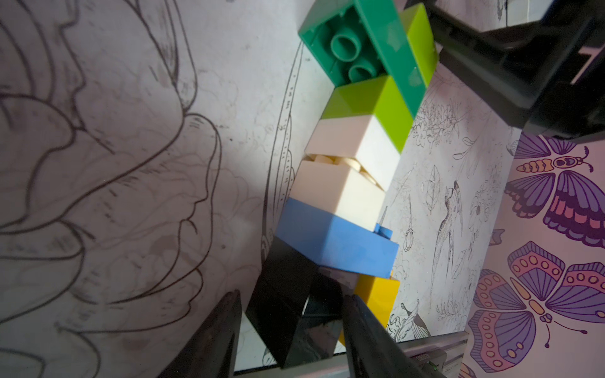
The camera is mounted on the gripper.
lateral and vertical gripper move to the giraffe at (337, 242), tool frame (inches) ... 0.7 right; 1.1 up
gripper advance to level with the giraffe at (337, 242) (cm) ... 0.6
